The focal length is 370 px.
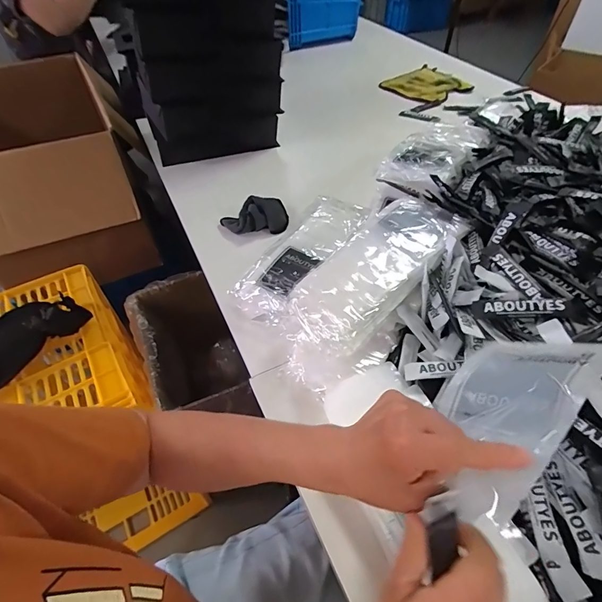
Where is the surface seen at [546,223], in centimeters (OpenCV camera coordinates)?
(35.8, -11.2, 54.3)

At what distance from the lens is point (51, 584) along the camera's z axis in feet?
0.707

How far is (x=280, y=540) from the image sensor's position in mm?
532

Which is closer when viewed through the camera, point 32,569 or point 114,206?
point 32,569

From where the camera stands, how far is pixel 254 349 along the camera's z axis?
1.933 ft

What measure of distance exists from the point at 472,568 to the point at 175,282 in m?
0.792

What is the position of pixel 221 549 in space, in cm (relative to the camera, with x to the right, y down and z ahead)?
(-11.5, 35.8, 53.7)

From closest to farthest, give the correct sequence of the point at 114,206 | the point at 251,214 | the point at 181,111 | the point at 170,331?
the point at 251,214 < the point at 181,111 < the point at 170,331 < the point at 114,206

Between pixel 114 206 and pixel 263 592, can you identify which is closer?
pixel 263 592

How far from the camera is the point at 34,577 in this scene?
0.206 meters

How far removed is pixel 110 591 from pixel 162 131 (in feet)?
2.877

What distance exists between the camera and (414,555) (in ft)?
0.821

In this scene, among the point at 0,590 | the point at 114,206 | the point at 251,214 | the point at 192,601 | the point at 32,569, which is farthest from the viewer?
the point at 114,206

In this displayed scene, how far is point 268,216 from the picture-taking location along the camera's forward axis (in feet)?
2.469

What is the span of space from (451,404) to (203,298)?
0.714 meters

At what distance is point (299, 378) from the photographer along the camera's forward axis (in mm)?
519

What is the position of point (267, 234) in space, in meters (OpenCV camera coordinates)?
(-0.069, -0.134, 0.759)

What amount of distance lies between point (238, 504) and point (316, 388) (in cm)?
75.4

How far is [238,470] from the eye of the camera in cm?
32.5

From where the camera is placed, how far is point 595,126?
34.72 inches

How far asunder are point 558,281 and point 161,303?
2.569 ft

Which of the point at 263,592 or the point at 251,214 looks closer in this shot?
the point at 263,592

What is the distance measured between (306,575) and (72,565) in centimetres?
36.7
